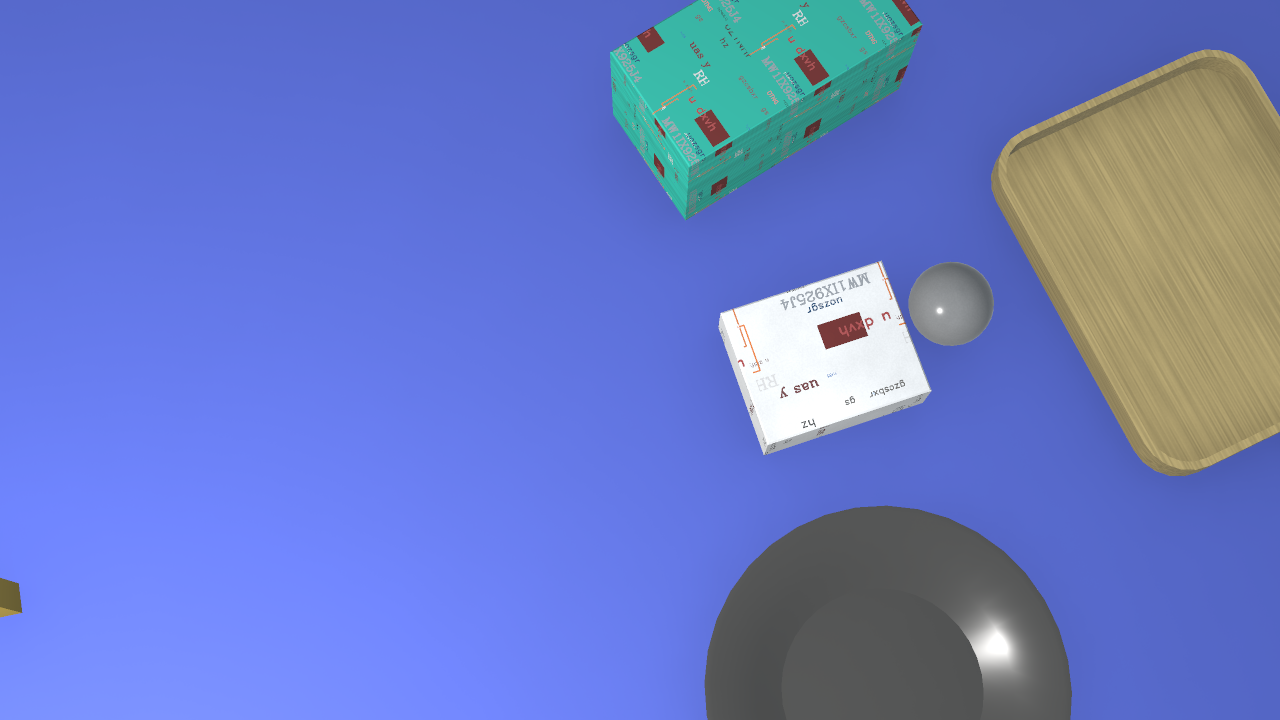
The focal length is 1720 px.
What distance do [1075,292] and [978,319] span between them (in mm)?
65

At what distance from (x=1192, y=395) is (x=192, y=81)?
20.27 inches

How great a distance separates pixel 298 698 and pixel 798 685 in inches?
9.06

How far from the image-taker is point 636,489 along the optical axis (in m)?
0.81

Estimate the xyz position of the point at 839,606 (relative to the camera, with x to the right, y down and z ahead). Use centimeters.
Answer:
(9.2, 11.4, 79.5)

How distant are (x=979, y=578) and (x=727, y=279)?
18.6 cm

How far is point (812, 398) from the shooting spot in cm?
79.4

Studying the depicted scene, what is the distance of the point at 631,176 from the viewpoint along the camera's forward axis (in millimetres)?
849

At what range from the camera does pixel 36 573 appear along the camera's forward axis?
804 mm

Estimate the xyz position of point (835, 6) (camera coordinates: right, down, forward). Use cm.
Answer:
(9.0, -16.2, 78.6)

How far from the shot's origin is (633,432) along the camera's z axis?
0.82m

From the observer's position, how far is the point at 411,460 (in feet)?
2.68

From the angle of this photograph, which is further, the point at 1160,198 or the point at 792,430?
the point at 1160,198

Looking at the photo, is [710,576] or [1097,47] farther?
[1097,47]

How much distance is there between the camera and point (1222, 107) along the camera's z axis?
33.60 inches

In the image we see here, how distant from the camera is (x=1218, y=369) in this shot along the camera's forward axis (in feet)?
2.70
